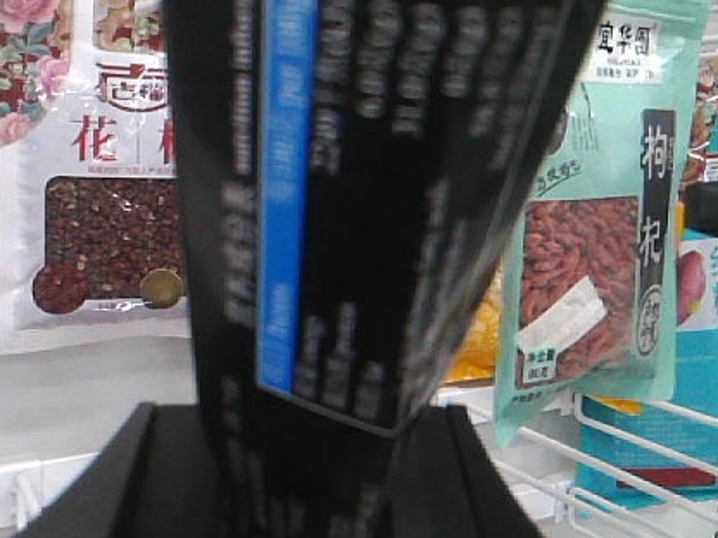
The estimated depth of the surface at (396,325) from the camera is 6 cm.
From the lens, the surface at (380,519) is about 9 cm away.
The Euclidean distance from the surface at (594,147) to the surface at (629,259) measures 5 cm.
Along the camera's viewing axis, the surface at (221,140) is 6 cm out.
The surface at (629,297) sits 36 cm from the camera.
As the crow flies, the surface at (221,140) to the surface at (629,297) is 32 cm.
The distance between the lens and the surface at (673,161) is 38 cm.
